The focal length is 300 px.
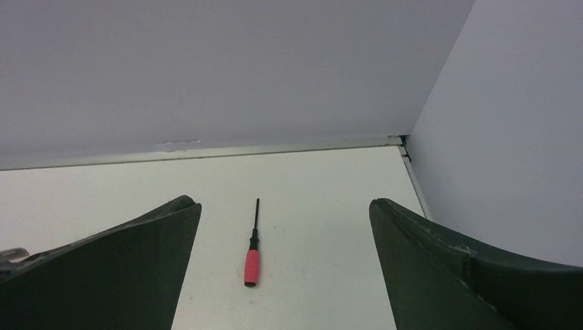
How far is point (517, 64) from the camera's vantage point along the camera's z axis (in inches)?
14.42

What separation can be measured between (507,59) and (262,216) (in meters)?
0.432

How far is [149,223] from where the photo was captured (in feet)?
0.331

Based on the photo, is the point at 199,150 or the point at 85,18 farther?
the point at 199,150

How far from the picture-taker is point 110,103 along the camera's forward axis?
527 millimetres

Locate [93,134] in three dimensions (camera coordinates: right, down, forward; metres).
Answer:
(-0.388, -0.060, 0.588)

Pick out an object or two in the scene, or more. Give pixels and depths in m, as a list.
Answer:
- screwdriver (253, 243): 0.497 m
- white table (331, 227): 0.527 m
- grey back wall (227, 69): 0.491 m

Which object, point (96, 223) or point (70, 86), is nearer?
point (70, 86)

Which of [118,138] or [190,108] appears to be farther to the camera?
[118,138]

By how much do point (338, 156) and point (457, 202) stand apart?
0.233 metres

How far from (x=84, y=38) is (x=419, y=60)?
525 mm

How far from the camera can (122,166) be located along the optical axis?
0.605 meters

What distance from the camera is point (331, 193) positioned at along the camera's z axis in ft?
1.866

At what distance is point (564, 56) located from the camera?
1.011 feet

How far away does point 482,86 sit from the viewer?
0.428 metres

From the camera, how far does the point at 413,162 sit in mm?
657

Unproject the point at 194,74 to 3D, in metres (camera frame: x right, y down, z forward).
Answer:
(-0.158, -0.150, 0.494)

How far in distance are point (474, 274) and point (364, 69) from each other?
1.625ft
